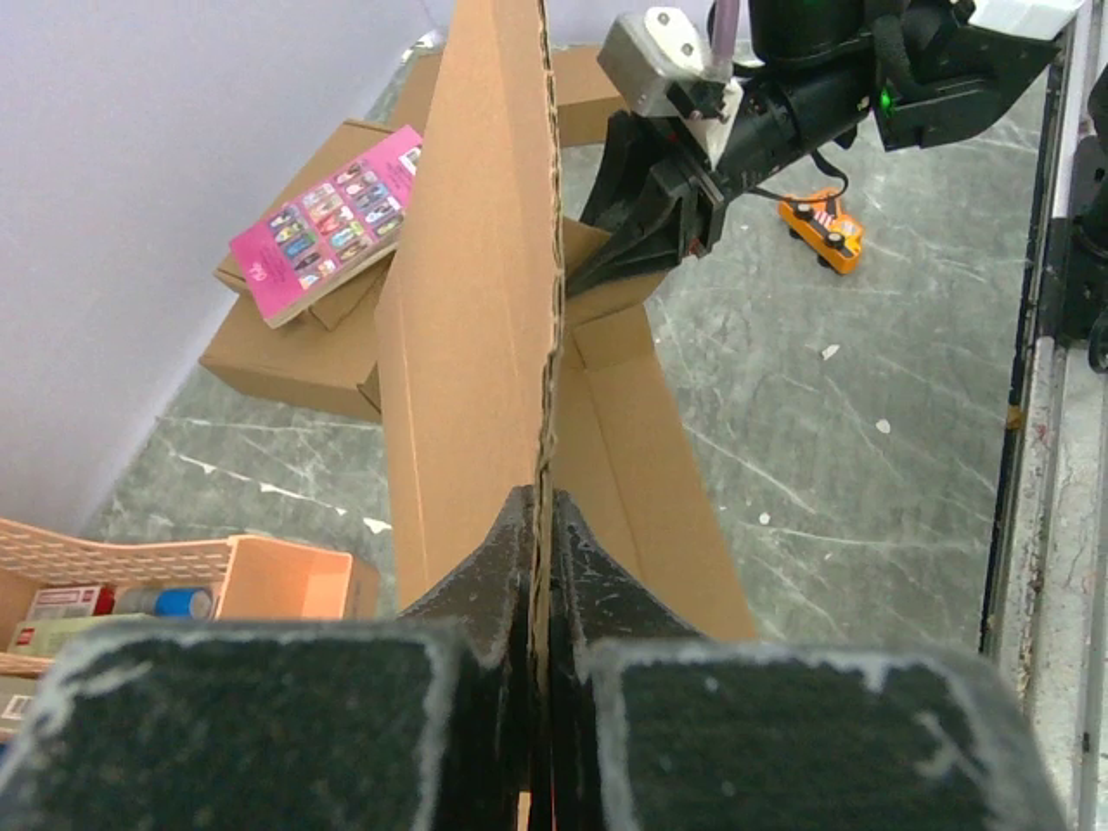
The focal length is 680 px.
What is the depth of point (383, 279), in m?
0.58
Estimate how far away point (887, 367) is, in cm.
49.0
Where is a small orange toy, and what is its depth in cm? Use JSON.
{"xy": [818, 229], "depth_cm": 53.9}
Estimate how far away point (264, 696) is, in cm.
3.7
